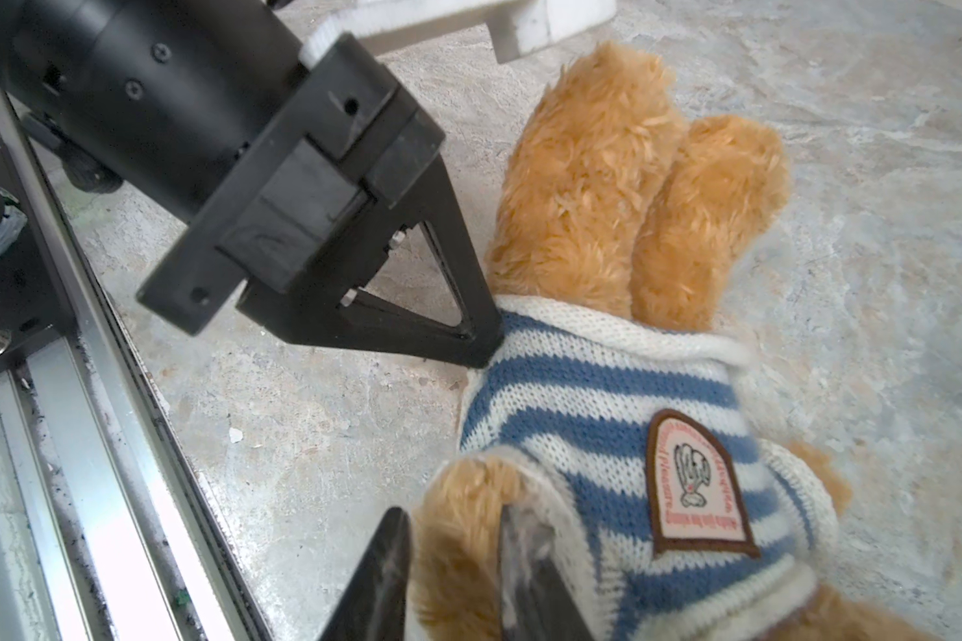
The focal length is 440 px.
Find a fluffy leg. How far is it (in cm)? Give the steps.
Position in the image: (721, 198)
Edge pixels: (654, 199), (746, 246)
Size in the image = √((746 − 654)² + (246 − 199)²) = 103 px
Actual size ≈ 3.9 cm
Depth = focal length × actual size / size in the image = 440 × 3.9 / 103 = 16.7 cm
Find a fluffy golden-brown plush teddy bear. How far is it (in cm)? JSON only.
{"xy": [608, 439], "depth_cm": 13.2}
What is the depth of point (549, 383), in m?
0.140
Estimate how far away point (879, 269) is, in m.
0.273
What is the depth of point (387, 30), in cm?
10.6
